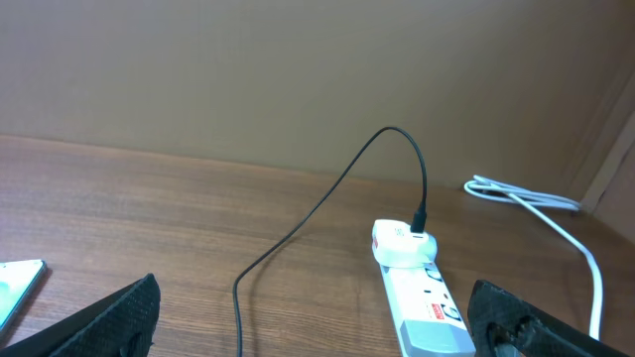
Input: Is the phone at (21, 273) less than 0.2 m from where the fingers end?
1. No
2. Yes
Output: 1
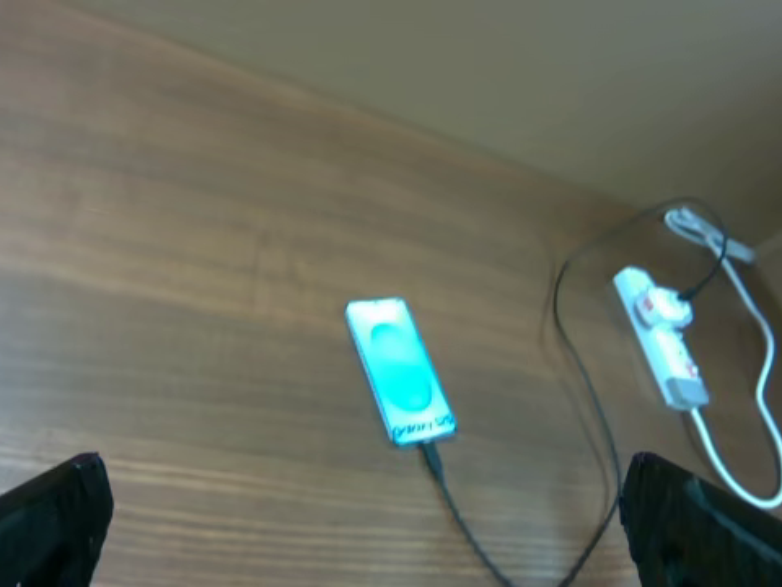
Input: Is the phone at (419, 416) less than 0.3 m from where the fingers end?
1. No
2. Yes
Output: 1
